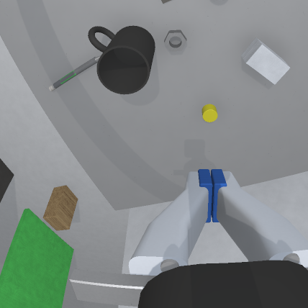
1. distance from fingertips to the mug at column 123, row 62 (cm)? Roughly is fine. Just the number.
36
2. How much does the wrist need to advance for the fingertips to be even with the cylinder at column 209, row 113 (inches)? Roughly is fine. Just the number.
14
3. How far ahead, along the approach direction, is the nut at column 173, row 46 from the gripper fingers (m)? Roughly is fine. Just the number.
0.32
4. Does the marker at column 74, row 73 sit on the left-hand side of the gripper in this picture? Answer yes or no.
yes
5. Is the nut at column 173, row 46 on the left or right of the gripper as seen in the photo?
left
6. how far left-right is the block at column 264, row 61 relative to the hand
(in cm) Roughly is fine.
12 right
